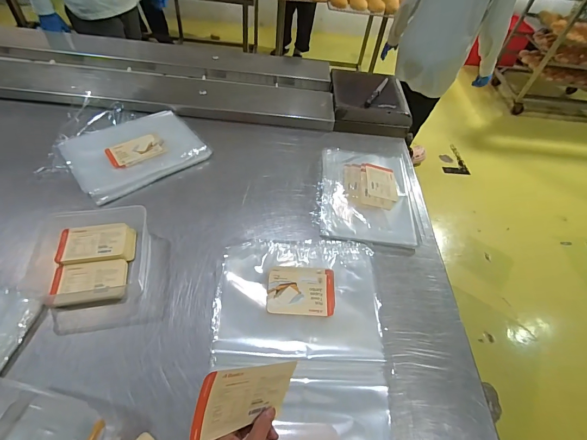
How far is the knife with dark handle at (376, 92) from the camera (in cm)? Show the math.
Edges: (389, 78), (364, 107)
Real size ≈ 13.5 cm
Apparent size = sqrt((389 - 364)^2 + (107 - 78)^2) = 38 px
Focal length ≈ 330 px
Depth = focal length * real size / apparent size = 330 * 13.5 / 38 = 117.2 cm
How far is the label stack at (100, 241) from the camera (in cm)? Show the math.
Edges: (57, 245), (136, 241)
Real size ≈ 16.8 cm
Apparent size = sqrt((136 - 57)^2 + (245 - 241)^2) = 79 px
Depth = focal length * real size / apparent size = 330 * 16.8 / 79 = 70.2 cm
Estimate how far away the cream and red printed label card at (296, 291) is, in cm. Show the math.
Edges: (266, 292), (334, 292)
Real size ≈ 13.6 cm
Apparent size = 334 - 266 = 68 px
Depth = focal length * real size / apparent size = 330 * 13.6 / 68 = 66.0 cm
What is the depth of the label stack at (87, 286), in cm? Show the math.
Edges: (50, 287), (127, 279)
Real size ≈ 15.2 cm
Apparent size = sqrt((127 - 50)^2 + (287 - 279)^2) = 77 px
Depth = focal length * real size / apparent size = 330 * 15.2 / 77 = 65.1 cm
